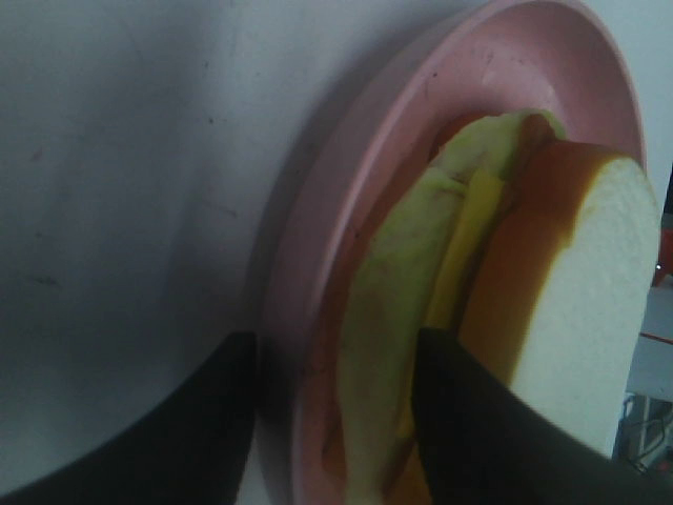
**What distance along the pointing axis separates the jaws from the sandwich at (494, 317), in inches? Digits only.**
0.9

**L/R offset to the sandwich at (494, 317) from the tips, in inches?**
right 1.7

